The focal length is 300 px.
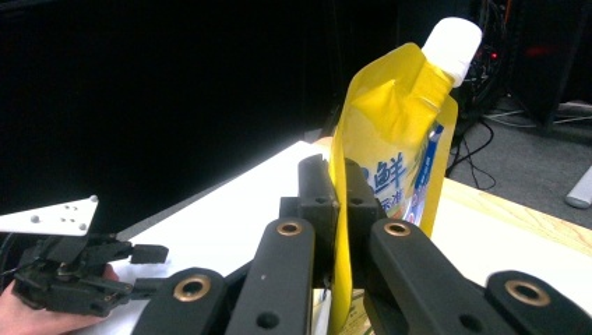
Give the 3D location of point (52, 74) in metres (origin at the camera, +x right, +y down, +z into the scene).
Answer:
(-0.682, -0.260, 0.845)

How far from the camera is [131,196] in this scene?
1.075 metres

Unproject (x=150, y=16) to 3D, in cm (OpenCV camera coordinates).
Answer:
(-45.4, -47.3, 94.2)

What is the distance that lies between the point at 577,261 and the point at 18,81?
1190 mm

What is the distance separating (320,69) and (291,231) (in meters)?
1.495

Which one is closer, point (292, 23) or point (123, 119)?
point (123, 119)

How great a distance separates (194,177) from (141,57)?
1.537 ft

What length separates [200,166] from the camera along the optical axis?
120.4cm

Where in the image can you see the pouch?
(391, 133)

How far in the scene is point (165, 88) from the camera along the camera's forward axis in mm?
1038

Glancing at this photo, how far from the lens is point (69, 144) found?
0.918 meters

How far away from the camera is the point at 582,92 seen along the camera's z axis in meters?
1.887

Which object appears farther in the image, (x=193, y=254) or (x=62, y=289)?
(x=193, y=254)

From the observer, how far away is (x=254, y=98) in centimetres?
127.1

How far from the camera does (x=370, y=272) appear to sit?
0.253 ft

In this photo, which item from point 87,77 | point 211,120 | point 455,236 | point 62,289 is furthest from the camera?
point 211,120

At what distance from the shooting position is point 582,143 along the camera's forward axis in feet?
5.411

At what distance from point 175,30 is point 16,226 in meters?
0.923
